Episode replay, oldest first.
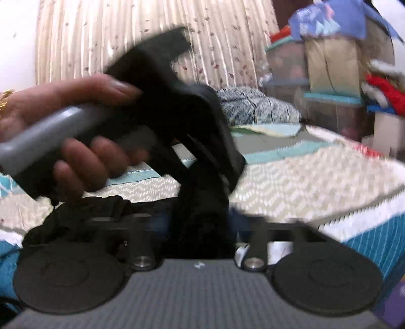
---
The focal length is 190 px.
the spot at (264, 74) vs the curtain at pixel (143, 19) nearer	curtain at pixel (143, 19)
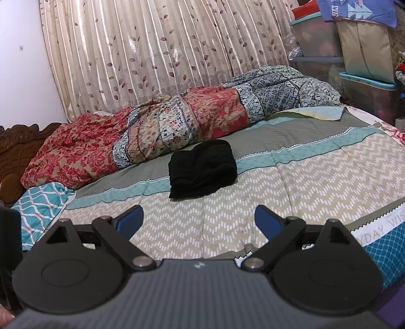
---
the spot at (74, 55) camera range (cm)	114.6
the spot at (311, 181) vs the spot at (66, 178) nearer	spot at (311, 181)
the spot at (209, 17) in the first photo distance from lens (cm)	113.1
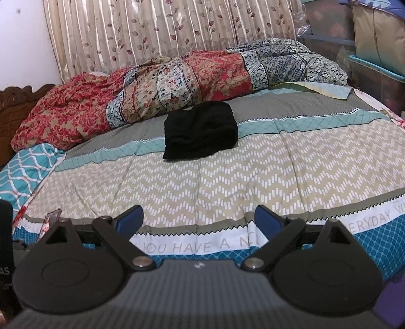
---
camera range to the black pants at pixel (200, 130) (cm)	47.6
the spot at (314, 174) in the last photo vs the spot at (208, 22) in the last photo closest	spot at (314, 174) in the last photo
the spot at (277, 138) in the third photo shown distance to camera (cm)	45.2
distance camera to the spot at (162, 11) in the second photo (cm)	105.8
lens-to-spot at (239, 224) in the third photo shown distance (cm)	28.5
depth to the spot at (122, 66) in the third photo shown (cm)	122.7
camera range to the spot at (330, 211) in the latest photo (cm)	24.7
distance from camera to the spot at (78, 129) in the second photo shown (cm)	107.9
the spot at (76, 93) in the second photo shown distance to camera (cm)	130.0
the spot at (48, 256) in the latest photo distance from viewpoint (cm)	4.6
